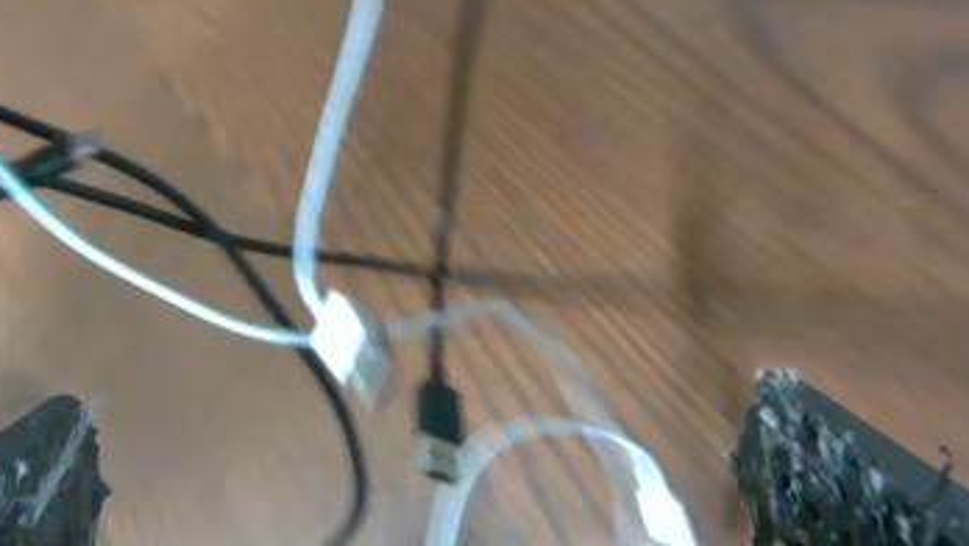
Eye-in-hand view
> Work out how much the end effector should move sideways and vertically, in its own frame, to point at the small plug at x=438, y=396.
1.8cm to the right, 20.9cm down
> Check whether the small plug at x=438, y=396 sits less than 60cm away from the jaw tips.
yes
